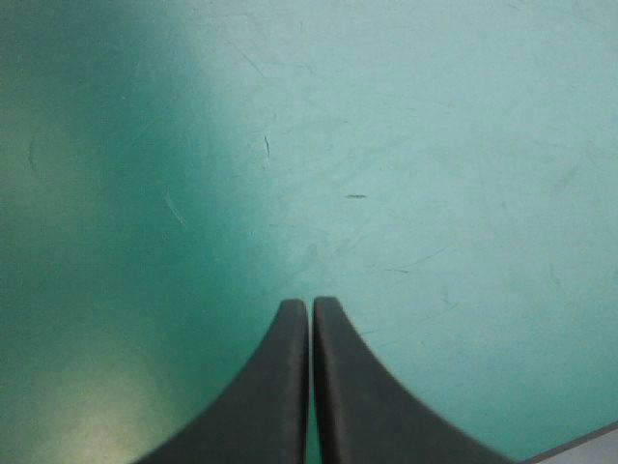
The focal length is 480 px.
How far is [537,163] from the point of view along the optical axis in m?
0.234

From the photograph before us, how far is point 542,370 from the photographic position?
0.207 metres

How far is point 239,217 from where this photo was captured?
0.221 metres

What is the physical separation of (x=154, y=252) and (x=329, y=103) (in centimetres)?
11.1

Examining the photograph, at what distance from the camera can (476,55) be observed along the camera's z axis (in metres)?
0.250

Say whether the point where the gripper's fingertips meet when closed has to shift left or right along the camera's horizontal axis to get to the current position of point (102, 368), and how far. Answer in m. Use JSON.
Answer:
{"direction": "left", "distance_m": 0.086}

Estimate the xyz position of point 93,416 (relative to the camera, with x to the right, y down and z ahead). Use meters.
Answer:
(-0.086, 0.084, 0.196)

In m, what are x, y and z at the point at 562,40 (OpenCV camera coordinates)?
(0.136, -0.089, 0.255)

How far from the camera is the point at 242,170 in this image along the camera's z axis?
0.227 m

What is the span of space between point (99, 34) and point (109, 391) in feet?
0.562

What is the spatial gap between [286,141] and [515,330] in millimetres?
135

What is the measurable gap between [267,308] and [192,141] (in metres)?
0.088

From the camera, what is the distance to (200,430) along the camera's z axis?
0.066 metres

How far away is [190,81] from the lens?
239 mm

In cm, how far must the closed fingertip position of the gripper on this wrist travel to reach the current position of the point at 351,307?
9.4

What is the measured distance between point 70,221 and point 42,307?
0.039 metres

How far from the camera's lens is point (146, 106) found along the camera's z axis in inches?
9.22

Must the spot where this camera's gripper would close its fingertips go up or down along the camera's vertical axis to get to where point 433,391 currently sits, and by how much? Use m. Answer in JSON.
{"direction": "down", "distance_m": 0.046}

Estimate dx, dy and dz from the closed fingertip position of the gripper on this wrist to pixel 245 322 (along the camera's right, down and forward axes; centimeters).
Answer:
(-2.7, 1.8, 8.8)

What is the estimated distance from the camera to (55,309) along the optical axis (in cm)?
20.7

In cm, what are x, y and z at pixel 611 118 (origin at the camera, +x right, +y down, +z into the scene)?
(15.4, -4.5, 24.3)

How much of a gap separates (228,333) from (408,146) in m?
0.122
